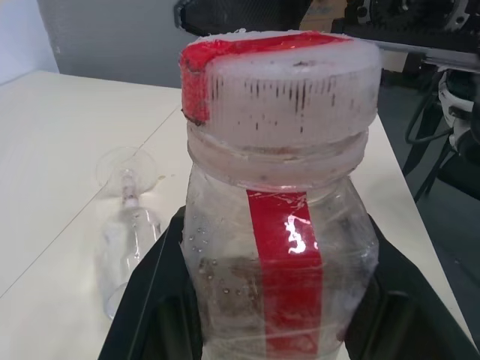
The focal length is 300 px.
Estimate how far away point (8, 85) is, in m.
0.61
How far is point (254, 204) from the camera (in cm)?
6.0
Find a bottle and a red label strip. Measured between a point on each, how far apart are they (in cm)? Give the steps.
Bottle: pixel (280, 245), depth ≈ 5.7 cm
Red label strip: pixel (290, 259), depth ≈ 5.6 cm
Gap in the image plane ≈ 0.3 cm
Depth gap = 5.7 − 5.6 = 0.1 cm
Straight-line distance = √(gap in the image plane² + depth gap²) = √(0.3² + 0.1²) = 0.3 cm
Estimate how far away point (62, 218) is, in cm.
31.6
